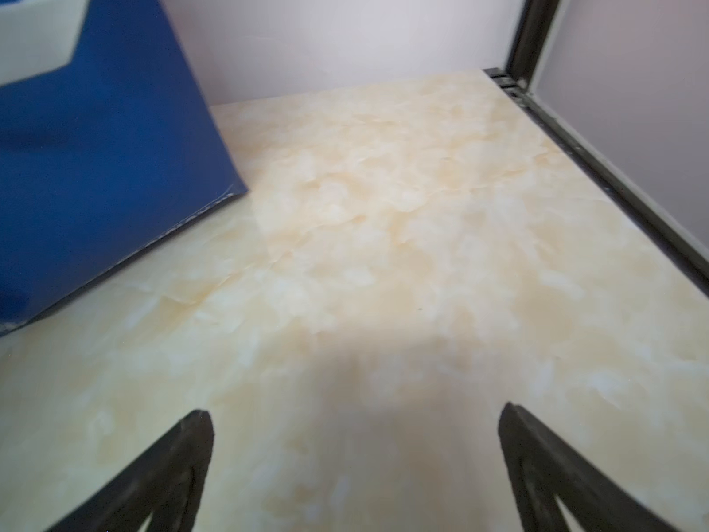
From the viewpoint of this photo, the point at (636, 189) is 29.6 centimeters away.
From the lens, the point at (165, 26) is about 16.4 centimeters away.
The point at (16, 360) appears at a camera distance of 18.9 centimeters.
